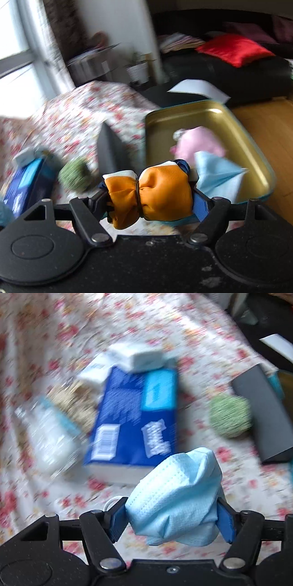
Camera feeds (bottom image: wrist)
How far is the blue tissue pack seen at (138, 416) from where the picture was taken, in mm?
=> 221 mm.
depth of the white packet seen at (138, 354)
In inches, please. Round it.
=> 9 in.
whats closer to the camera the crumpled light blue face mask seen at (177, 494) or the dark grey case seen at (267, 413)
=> The crumpled light blue face mask.
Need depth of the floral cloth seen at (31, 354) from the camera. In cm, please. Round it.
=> 27 cm.
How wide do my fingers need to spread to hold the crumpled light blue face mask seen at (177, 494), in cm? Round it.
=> 6 cm.
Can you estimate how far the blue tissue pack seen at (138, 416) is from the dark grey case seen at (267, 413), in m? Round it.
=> 0.19 m.
